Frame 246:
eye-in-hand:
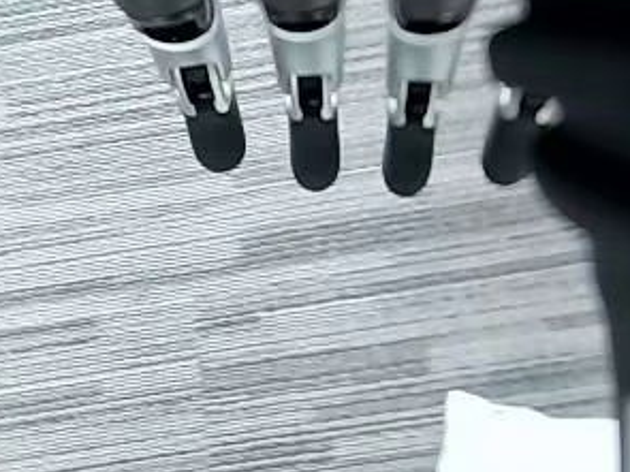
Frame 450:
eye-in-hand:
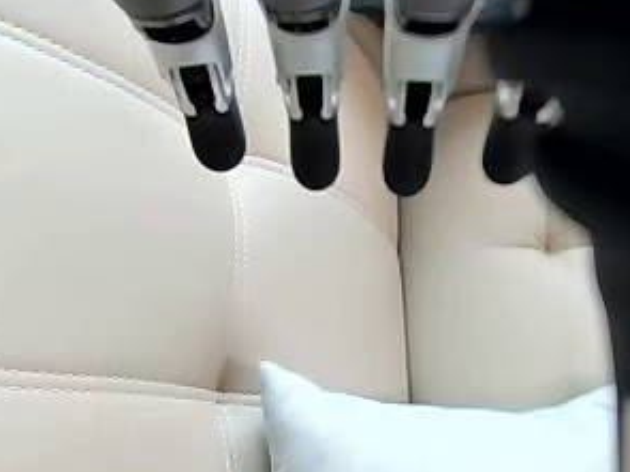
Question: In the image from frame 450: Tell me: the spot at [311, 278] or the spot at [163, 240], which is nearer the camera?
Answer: The closer one is the spot at [163, 240].

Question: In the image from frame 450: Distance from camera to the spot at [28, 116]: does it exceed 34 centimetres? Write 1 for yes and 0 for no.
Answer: 1

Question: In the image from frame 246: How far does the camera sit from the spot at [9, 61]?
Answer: 75.3 centimetres from the camera.

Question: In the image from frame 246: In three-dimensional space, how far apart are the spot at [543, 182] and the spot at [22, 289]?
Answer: Best guess: 67.6 centimetres.

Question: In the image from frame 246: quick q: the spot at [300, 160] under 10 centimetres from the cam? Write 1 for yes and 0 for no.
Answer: 0

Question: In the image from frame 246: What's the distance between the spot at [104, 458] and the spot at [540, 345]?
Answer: Approximately 40.3 centimetres.

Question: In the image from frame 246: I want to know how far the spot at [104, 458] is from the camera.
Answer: About 60.8 centimetres.

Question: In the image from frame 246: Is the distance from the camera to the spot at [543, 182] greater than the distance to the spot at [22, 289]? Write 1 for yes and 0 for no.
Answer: 0

